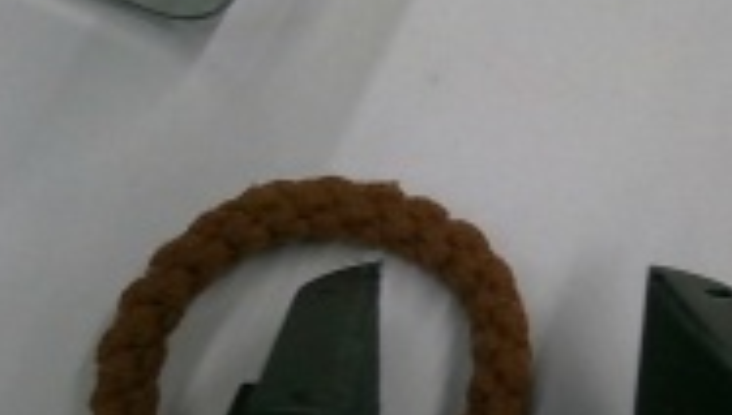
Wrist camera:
Would you say the spot at (718, 33) or the spot at (471, 287) is farther from the camera?
Answer:
spot at (718, 33)
please estimate depth for the spot at (95, 221)
Measure in centimeters.
Answer:
12.1
Tell me the distance from the viewpoint to the spot at (330, 252). Measure in centimeters.
Answer:
12.1
